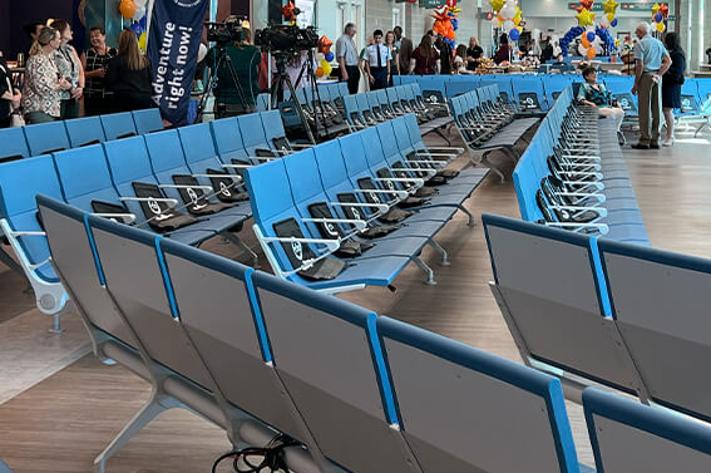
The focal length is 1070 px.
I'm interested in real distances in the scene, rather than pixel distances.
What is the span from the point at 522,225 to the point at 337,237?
2011mm

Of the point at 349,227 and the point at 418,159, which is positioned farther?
the point at 418,159

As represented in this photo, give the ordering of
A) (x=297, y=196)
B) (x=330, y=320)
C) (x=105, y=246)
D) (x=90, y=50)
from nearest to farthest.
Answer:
1. (x=330, y=320)
2. (x=105, y=246)
3. (x=297, y=196)
4. (x=90, y=50)

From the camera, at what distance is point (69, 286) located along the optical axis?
13.1ft

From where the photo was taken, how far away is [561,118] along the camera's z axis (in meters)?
10.00

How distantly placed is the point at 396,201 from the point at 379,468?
12.9ft

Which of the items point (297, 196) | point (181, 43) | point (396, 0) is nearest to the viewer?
point (297, 196)

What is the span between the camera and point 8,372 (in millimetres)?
4730

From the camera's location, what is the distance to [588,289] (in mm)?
3212

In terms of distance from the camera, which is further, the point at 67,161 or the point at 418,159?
the point at 418,159

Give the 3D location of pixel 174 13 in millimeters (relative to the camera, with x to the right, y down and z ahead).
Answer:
(-1610, -2009, 9649)

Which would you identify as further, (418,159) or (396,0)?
(396,0)

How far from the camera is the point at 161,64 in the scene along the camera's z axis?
9.65 m

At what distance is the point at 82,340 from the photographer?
5233 millimetres

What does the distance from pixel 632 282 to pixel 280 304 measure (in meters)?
1.09

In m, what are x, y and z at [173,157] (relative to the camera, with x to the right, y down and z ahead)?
(-1.18, -0.53, 7.16)

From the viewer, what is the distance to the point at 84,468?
12.0ft

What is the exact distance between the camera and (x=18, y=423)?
4.09m

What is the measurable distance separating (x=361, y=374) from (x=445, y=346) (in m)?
0.38

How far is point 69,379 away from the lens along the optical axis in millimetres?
4613

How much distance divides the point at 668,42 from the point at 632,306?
39.9ft

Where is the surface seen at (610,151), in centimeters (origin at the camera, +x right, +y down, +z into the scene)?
(211, -70, 871)

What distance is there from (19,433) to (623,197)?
3.66 metres
